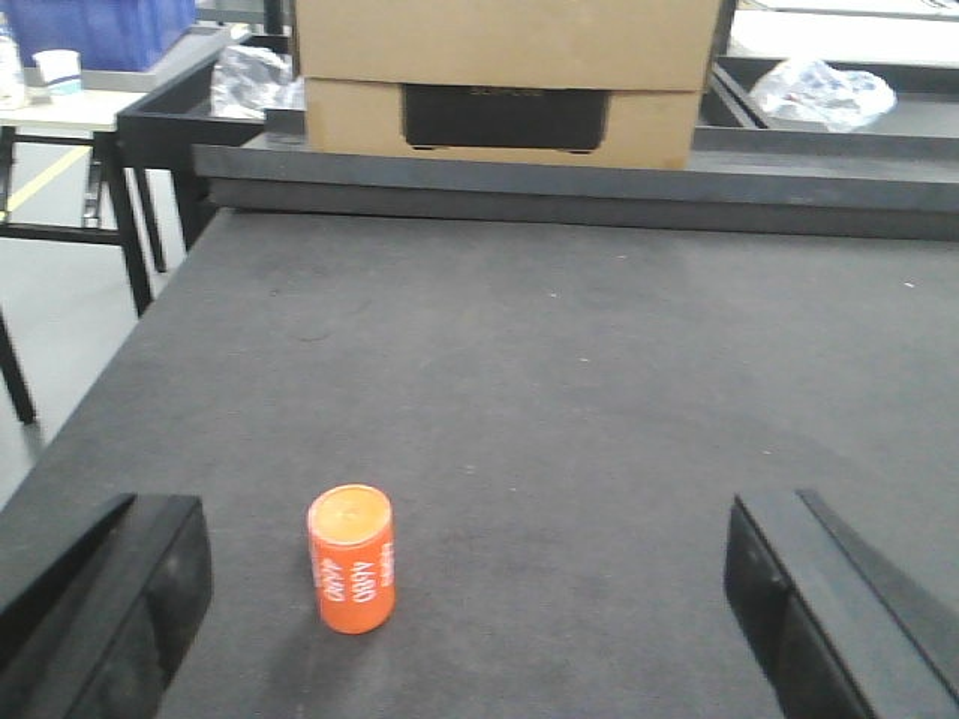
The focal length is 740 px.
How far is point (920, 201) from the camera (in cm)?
88.8
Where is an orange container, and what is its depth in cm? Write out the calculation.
Pixel: (351, 517)
Endpoints: (348, 486), (354, 632)
Apparent size = √((354 − 348)² + (632 − 486)²) = 146 px
Actual size ≈ 8.6 cm
Distance from the camera = focal length × actual size / apparent size = 740 × 8.6 / 146 = 43.6 cm
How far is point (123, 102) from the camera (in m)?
1.36
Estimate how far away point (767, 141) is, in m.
1.08
